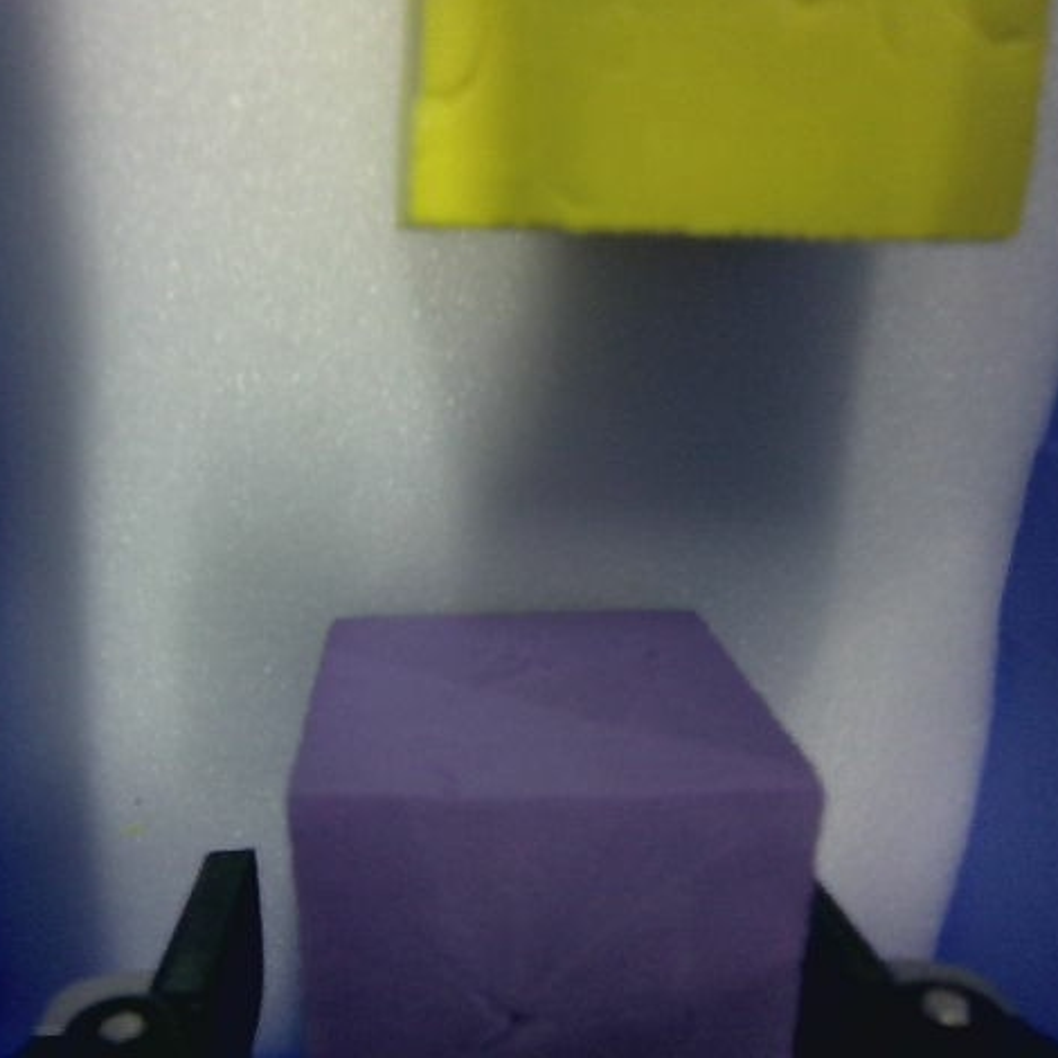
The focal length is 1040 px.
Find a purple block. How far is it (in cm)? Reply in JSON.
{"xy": [554, 843], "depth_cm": 11.7}
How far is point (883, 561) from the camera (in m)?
0.179
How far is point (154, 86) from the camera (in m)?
0.158
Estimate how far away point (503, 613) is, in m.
0.180
